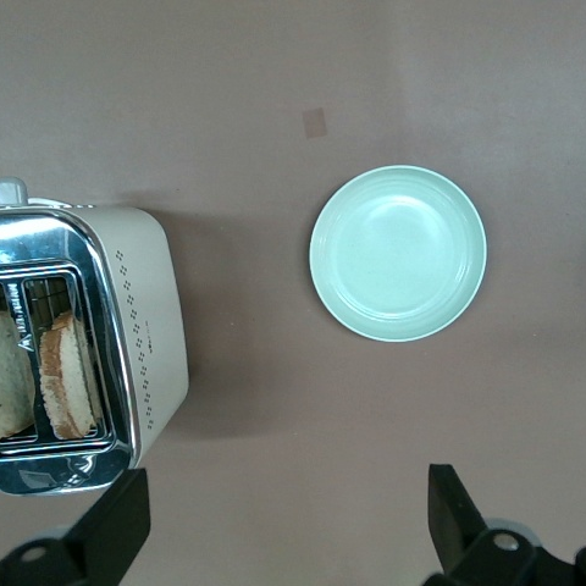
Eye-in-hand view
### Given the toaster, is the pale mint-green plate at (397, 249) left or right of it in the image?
right

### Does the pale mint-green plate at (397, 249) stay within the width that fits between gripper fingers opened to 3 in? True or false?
false

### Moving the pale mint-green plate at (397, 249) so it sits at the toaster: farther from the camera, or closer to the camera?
closer

